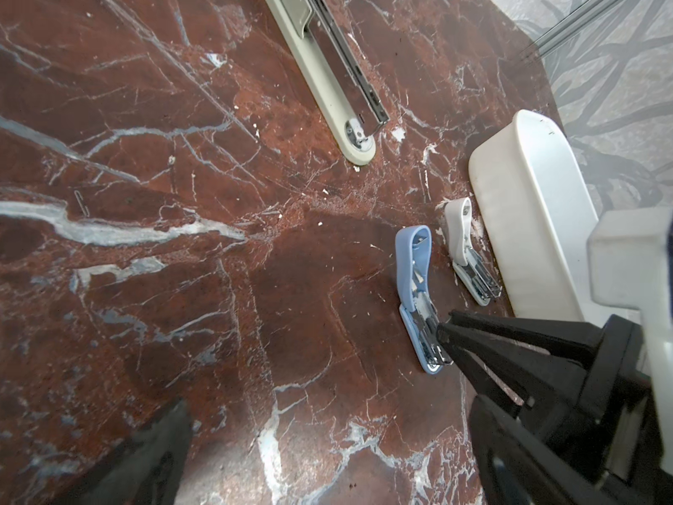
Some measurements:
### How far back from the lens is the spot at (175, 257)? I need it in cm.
Maybe 14.7 centimeters.

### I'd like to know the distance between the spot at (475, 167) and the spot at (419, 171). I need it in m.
Estimated: 0.088 meters.

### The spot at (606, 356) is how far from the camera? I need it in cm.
Roughly 14.3 centimeters.

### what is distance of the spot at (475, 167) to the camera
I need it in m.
It's roughly 0.331 meters from the lens.

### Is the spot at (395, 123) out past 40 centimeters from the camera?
nope

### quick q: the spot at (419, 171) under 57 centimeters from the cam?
yep

